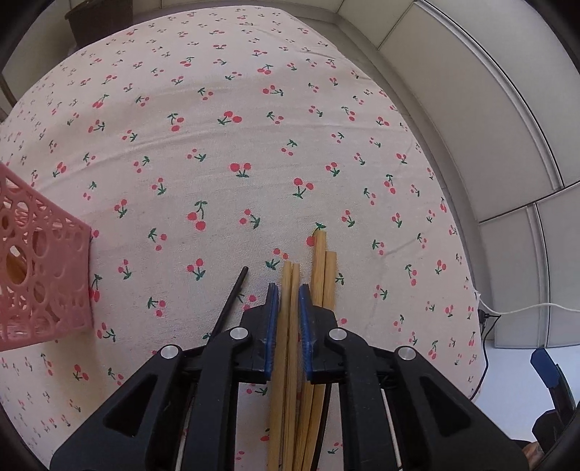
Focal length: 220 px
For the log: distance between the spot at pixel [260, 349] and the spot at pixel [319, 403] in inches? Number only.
3.3

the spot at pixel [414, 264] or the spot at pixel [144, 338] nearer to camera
spot at pixel [144, 338]

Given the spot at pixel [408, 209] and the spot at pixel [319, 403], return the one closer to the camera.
spot at pixel [319, 403]

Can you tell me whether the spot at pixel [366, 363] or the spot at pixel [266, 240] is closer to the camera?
spot at pixel [366, 363]

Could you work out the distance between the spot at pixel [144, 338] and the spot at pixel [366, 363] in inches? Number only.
4.7

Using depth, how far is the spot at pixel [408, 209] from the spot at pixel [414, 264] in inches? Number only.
1.9

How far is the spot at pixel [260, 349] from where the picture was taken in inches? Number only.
2.8

